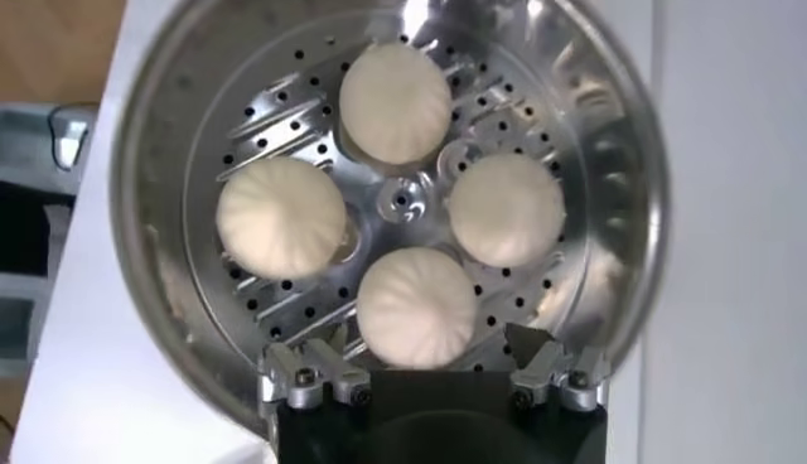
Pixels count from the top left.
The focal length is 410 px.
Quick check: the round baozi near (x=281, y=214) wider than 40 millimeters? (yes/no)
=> yes
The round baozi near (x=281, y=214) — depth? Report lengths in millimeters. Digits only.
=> 232
